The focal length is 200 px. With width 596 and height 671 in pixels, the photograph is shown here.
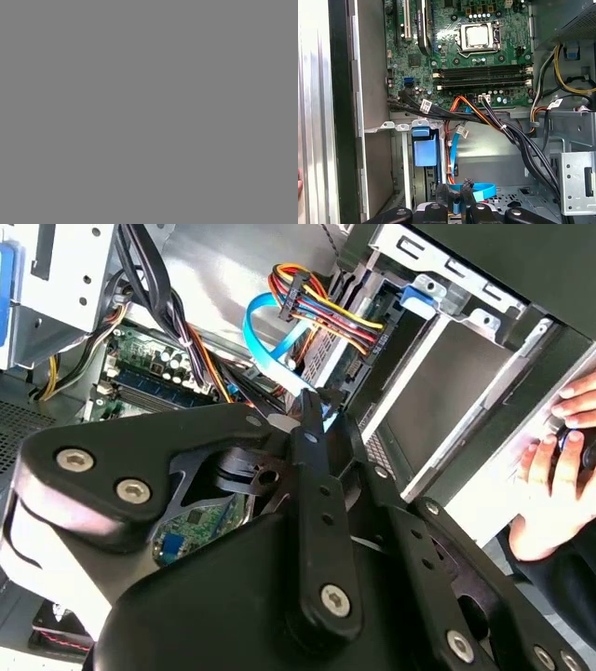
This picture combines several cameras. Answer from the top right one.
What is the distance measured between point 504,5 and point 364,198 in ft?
1.145

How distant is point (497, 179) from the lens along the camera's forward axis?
1.178 feet

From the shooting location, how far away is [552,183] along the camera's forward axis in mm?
233

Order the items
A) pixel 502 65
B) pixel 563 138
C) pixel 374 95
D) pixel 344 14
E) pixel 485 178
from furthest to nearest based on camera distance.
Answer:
pixel 485 178, pixel 502 65, pixel 374 95, pixel 563 138, pixel 344 14

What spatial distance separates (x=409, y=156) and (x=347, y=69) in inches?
4.20

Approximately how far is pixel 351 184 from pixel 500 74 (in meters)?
0.267

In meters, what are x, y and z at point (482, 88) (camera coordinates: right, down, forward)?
(0.058, -0.039, 0.340)

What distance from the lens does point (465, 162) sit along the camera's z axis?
14.26 inches

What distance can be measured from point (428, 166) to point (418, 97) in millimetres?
159

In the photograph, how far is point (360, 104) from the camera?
0.652 feet

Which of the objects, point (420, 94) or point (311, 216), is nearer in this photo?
point (420, 94)

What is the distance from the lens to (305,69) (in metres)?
0.374

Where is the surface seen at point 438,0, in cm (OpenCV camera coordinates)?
(-1.4, -19.0, 34.6)

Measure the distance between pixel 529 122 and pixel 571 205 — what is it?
17.1cm

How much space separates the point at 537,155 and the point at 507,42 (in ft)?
0.625

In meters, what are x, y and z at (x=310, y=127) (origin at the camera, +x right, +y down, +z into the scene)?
(-0.258, 0.029, 0.374)

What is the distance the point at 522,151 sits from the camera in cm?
25.9

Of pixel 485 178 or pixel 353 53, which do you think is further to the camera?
pixel 485 178

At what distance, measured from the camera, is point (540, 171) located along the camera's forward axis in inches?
9.36

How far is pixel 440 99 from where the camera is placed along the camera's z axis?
34.1 centimetres

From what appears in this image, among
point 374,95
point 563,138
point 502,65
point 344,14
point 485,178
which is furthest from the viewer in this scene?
point 485,178

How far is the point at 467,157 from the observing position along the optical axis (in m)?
0.362
